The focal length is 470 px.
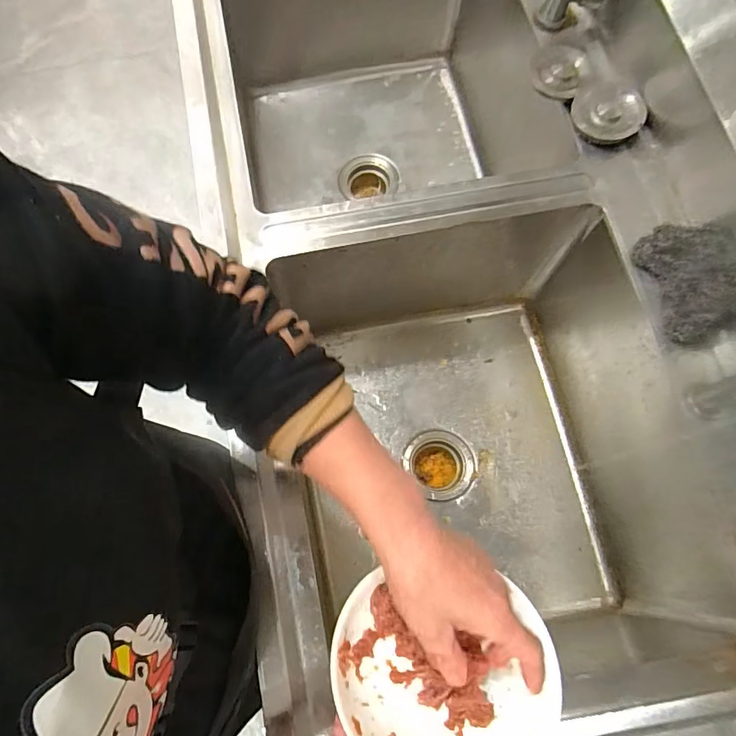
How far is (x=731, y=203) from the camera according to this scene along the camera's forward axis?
61.1cm

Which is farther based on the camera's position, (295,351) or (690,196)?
(690,196)

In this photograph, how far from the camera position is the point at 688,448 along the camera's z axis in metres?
0.536

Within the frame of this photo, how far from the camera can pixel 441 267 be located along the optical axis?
2.238 ft

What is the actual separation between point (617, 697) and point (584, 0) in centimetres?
80.7

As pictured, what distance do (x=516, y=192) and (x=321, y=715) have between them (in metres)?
0.611

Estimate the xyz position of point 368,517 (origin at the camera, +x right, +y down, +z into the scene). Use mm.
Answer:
(0, 99, 299)

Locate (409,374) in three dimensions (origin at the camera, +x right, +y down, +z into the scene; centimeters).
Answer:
(6.5, 1.6, 78.7)

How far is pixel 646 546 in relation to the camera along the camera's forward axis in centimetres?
62.0

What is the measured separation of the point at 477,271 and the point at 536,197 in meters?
0.121

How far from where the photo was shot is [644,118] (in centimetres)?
64.3

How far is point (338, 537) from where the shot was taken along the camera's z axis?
2.208ft

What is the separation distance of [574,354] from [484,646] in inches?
18.79

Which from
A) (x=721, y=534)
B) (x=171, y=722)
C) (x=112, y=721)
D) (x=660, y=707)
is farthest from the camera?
(x=721, y=534)

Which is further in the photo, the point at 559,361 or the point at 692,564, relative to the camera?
the point at 559,361

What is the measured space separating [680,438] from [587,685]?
11.12 inches

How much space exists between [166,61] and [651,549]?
1925 millimetres

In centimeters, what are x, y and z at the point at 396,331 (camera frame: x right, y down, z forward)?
(4.4, -5.5, 80.0)

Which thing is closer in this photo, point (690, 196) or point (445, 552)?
point (445, 552)

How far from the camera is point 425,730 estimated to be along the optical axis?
13.30 inches

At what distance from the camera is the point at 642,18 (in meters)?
0.702

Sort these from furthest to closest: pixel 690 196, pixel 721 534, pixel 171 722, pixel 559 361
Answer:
1. pixel 559 361
2. pixel 690 196
3. pixel 721 534
4. pixel 171 722

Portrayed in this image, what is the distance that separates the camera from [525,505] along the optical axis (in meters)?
0.720
